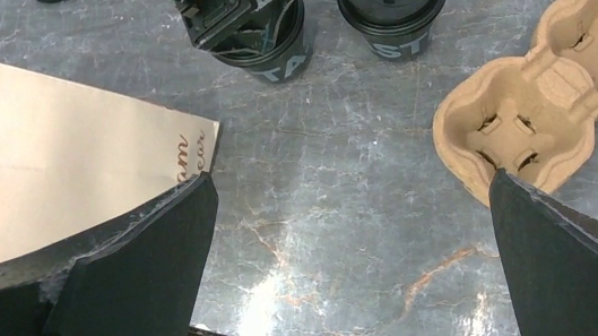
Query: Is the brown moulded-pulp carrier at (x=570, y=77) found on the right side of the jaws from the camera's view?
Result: yes
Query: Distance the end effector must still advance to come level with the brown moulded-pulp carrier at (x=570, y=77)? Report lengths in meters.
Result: 0.183 m
